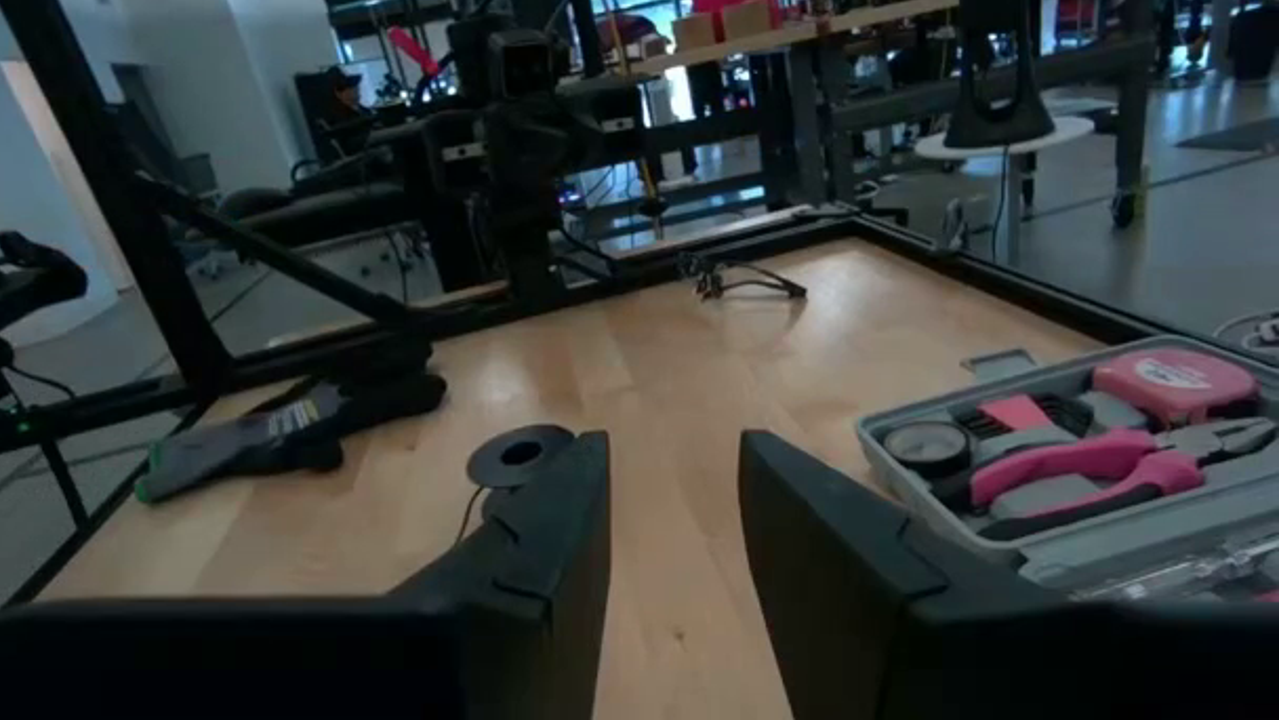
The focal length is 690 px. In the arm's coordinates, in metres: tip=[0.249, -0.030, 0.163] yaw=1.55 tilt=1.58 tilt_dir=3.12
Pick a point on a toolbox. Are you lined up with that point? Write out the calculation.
Toolbox: at (1090, 468)
Going straight down, the gripper lands: below the picture
Gap right in the picture ≈ 0.182 m
Gap up in the picture ≈ 0.183 m
Picture right, in the arm's axes = (cos(yaw), sin(yaw)) = (cos(1.55), sin(1.55)) = (0.021, 1.000)
Picture up, in the arm's axes = (-sin(yaw), cos(yaw)) = (-1.000, 0.021)
Move = gap right · picture right + gap up · picture up = 0.182 · (0.021, 1.000) + 0.183 · (-1.000, 0.021) = (-0.179, 0.186) m
New position = tip + move = (0.249, -0.030) + (-0.179, 0.186) = (0.070, 0.156) m
Length of the move = √((-0.179)² + 0.186²) = 0.258 m
Lined up (within 0.02 m)? 0.258 ≥ 0.02, so no
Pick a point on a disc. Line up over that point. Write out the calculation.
Disc: at (926, 445)
Going straight down, the gripper lands: below the picture
Gap right in the picture ≈ 0.124 m
Gap up in the picture ≈ 0.227 m
Picture right, in the arm's axes = (cos(yaw), sin(yaw)) = (cos(1.55), sin(1.55)) = (0.021, 1.000)
Picture up, in the arm's axes = (-sin(yaw), cos(yaw)) = (-1.000, 0.021)
Move = gap right · picture right + gap up · picture up = 0.124 · (0.021, 1.000) + 0.227 · (-1.000, 0.021) = (-0.224, 0.129) m
New position = tip + move = (0.249, -0.030) + (-0.224, 0.129) = (0.025, 0.099) m
Length of the move = √((-0.224)² + 0.129²) = 0.258 m
Lined up before the move (within 0.02 m)? 0.258 ≥ 0.02, so no
